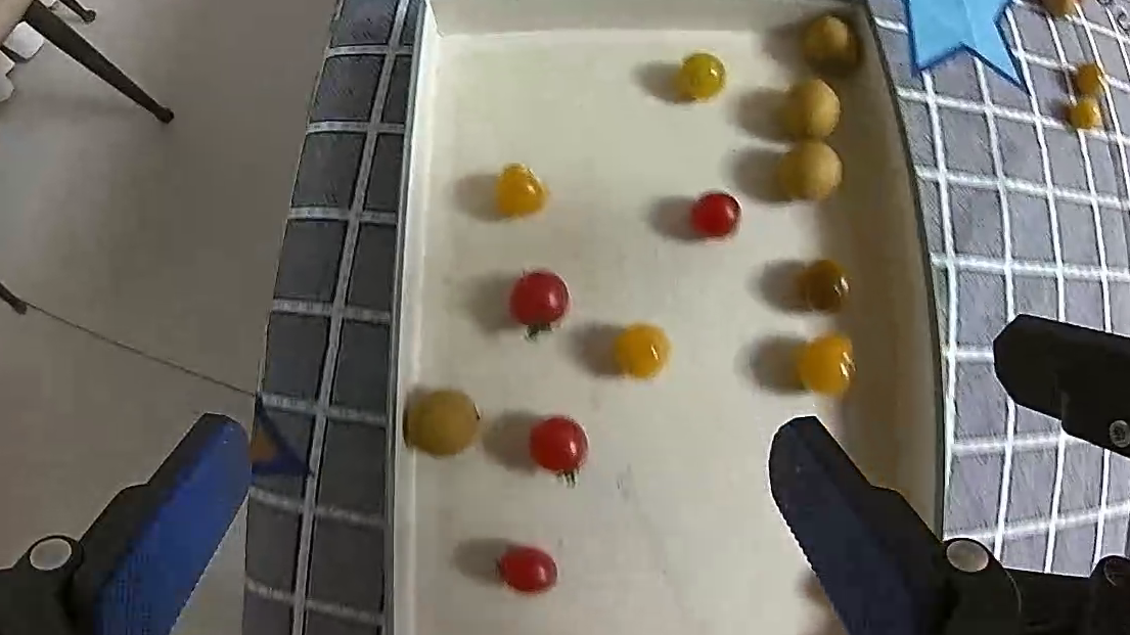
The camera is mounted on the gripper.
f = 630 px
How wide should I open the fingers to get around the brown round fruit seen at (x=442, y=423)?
27 mm.
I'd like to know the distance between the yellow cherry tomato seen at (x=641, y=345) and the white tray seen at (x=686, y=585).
100 mm.
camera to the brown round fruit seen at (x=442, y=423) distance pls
224 mm.
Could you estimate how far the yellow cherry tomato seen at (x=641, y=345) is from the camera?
230 mm.
